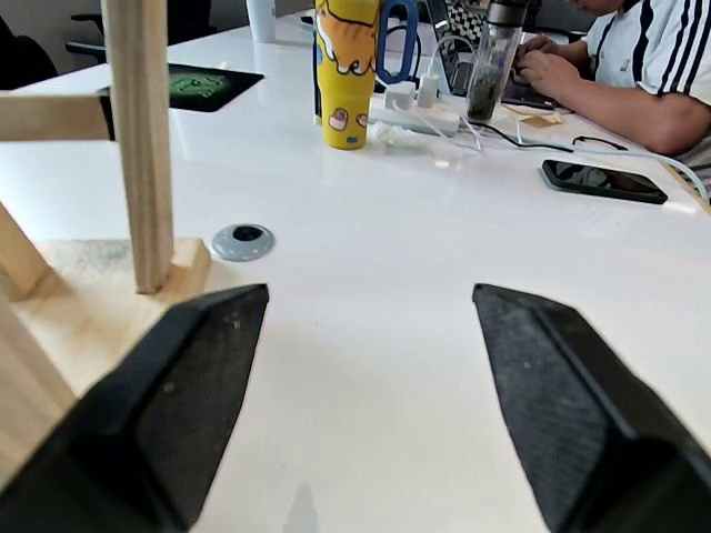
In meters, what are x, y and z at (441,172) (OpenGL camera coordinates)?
(0.118, 0.163, -0.499)

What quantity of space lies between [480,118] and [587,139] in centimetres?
20.3

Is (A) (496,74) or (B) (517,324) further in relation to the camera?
(A) (496,74)

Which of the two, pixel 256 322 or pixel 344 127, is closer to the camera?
pixel 256 322

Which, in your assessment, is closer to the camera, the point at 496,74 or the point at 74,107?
the point at 74,107

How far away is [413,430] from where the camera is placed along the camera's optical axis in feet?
0.697

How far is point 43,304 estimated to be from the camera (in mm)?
233

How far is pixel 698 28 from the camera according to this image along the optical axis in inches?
22.62

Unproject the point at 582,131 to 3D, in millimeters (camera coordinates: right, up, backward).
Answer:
(443, 305, -681)

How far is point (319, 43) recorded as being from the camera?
0.454 m

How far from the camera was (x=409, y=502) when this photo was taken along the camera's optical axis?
0.183m

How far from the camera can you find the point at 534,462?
0.227 ft

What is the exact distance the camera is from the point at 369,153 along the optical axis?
530 mm

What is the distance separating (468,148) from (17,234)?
0.574 m

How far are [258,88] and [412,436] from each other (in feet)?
2.568

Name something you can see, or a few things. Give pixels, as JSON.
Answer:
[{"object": "cable grommet", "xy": [244, 239]}]

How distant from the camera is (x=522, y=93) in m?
0.823
